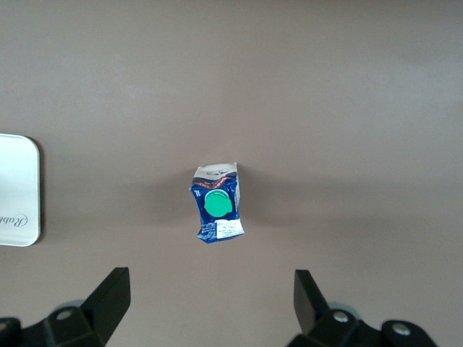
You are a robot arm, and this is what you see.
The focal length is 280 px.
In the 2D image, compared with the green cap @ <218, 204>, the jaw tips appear lower.
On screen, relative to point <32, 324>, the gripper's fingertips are higher.
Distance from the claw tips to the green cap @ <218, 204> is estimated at 19 centimetres.
